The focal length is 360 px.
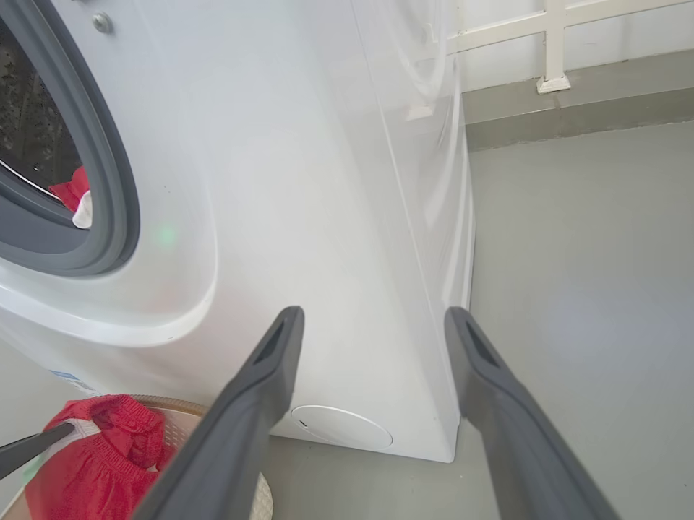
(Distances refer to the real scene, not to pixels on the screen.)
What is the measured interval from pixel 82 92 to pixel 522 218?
644 mm

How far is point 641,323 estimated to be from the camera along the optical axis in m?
0.422

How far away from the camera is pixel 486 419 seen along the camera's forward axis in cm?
7.5

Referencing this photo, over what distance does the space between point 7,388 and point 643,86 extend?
148.4cm

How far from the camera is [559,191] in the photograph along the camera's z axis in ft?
2.134

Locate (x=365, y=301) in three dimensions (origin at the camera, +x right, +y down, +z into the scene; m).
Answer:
(0.011, 0.024, 0.205)

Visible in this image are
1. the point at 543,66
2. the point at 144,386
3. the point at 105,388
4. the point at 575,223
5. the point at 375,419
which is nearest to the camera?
the point at 375,419

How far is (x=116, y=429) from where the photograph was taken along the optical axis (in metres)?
0.380

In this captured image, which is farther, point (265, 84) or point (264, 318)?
point (264, 318)

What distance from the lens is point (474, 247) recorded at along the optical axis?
0.621 meters

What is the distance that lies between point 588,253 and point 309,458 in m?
0.502

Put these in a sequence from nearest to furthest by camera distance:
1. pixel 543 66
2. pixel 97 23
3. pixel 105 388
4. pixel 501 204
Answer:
pixel 97 23 < pixel 105 388 < pixel 501 204 < pixel 543 66

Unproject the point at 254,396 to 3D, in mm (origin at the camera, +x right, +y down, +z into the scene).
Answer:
(-19, 29, 75)

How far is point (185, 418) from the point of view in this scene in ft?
1.303

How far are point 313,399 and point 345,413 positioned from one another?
0.034 metres

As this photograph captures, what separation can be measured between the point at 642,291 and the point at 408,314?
1.414 ft

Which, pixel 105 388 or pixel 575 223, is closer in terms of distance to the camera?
pixel 105 388

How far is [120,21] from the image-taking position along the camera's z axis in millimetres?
152

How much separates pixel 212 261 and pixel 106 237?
10.2 cm

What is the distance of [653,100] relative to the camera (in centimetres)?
66.3

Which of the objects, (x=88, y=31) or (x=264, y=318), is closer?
(x=88, y=31)

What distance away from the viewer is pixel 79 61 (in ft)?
0.583

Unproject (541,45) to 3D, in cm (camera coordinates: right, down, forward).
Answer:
(43.8, -48.4, 76.0)
